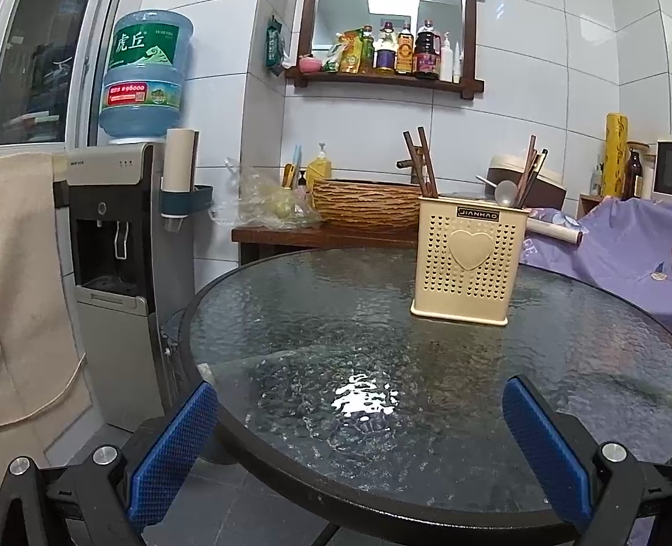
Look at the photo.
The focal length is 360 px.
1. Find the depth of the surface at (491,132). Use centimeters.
125.3 centimeters
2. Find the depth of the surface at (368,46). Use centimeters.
116.0 centimeters
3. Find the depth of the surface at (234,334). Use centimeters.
39.6 centimeters
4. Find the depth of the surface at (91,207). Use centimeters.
82.3 centimeters
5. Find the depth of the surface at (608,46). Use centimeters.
101.8 centimeters
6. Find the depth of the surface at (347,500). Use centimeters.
18.1 centimeters
